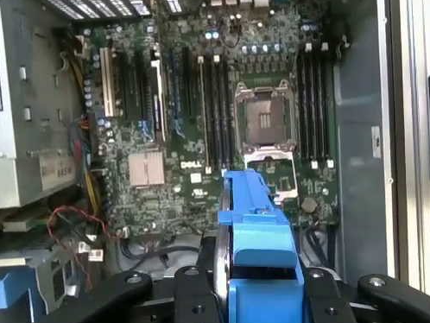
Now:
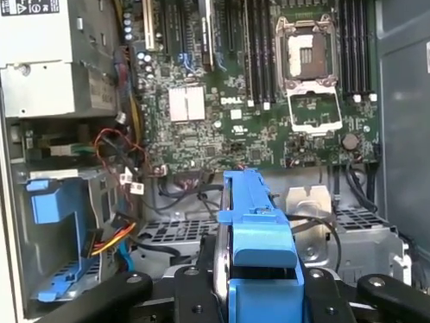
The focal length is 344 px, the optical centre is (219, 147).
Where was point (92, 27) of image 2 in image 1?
[45, 109]
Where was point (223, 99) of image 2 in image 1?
[183, 163]
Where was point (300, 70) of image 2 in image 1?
[259, 135]
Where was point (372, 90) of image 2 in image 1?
[330, 155]
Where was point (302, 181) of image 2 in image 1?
hidden
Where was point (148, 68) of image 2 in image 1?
[109, 133]
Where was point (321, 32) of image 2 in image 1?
[279, 98]
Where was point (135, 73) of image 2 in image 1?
[96, 139]
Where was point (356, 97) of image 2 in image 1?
[313, 163]
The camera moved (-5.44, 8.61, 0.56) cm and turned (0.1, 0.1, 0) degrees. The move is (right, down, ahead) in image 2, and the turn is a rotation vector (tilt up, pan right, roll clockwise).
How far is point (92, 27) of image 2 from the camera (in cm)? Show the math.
In image 1: (45, 109)
Lens distortion: small
With the camera's turn undone = (45, 109) rotated by (-0.1, -0.1, 0) degrees = (44, 110)
Disparity in y = 110 - 27 = 83 px
Pixels from centre = 110 - 147 = -37 px
Depth = (focal length * move down - pixels from centre * move ahead) / disparity = (344 * 8.61 - (-37) * 0.56) / 83 = (2961.84 - (-20.72)) / 83 = 2982.56 / 83 = 35.9 cm
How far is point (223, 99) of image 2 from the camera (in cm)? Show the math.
In image 1: (183, 163)
Lens distortion: small
With the camera's turn undone = (183, 163) rotated by (-0.1, -0.1, 0) degrees = (182, 164)
Disparity in y = 164 - 99 = 65 px
Pixels from centre = 164 - 147 = 17 px
Depth = (focal length * move down - pixels from centre * move ahead) / disparity = (344 * 8.61 - 17 * 0.56) / 65 = (2961.84 - 9.52) / 65 = 2952.32 / 65 = 45.4 cm
